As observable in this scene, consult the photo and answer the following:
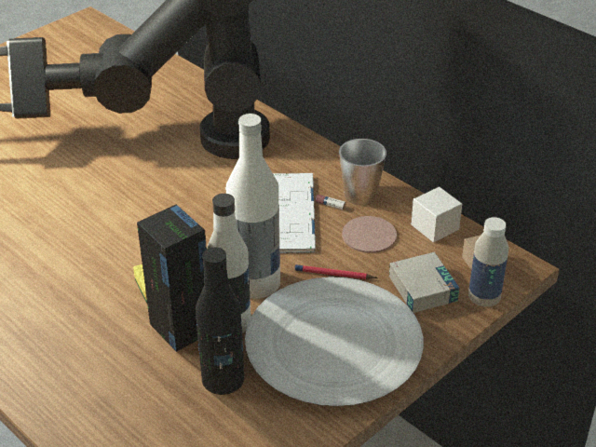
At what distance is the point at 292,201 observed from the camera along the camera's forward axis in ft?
5.830

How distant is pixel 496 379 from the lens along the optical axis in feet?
7.521

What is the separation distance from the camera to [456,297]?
62.87 inches

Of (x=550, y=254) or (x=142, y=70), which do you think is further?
(x=550, y=254)

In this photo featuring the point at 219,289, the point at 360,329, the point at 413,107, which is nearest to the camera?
the point at 219,289

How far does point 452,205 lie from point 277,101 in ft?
2.636

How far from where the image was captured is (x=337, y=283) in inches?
63.55

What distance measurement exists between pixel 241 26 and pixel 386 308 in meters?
0.538

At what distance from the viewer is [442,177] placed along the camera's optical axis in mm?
2118

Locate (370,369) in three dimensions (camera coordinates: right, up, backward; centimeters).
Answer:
(10.2, -20.6, -149.2)

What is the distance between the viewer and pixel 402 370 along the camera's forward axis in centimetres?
147.8

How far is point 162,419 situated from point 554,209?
87.9 cm

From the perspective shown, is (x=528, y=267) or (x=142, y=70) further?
(x=142, y=70)

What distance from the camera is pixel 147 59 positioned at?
176.8 centimetres

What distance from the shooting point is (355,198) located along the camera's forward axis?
177.5cm

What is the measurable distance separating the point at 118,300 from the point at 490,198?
2.618 feet

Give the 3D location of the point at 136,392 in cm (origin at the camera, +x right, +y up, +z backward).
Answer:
(-22.4, -23.4, -146.5)
